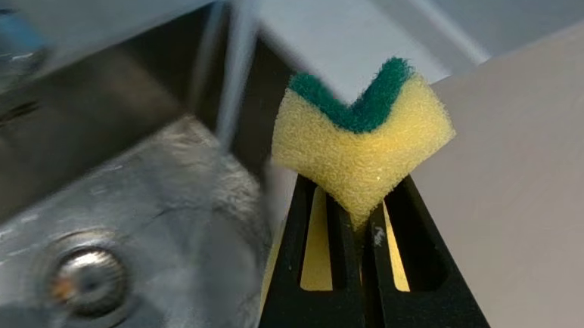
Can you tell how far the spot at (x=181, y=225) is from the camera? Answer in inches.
26 inches
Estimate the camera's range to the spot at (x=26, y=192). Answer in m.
0.56 meters
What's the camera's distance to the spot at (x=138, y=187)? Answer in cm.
65 centimeters
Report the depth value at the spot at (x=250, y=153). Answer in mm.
687 millimeters
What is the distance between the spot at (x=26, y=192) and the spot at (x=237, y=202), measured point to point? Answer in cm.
26 centimeters
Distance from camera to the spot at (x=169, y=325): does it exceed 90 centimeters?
no
